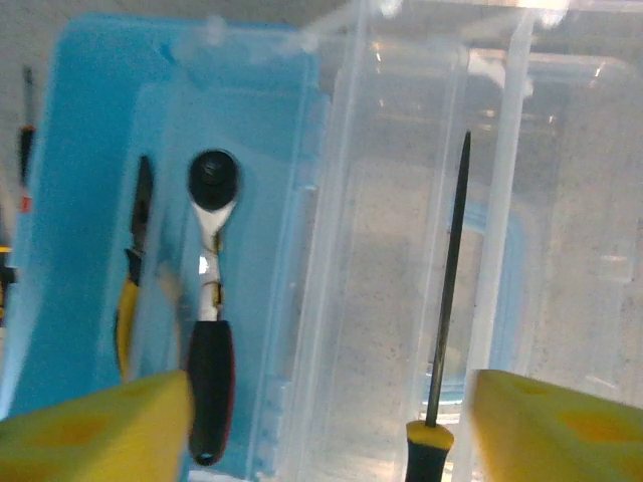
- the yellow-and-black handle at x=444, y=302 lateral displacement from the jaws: 1.7 in right
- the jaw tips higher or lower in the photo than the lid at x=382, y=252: lower
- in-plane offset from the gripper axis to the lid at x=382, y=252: 1.5 in right / 1.9 in down
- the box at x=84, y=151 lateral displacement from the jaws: 6.1 in left
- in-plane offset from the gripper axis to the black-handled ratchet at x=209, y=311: 2.2 in left / 1.6 in down
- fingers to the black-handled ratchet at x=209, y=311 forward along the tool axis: 3.5 in
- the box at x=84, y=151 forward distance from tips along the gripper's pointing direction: 7.1 in
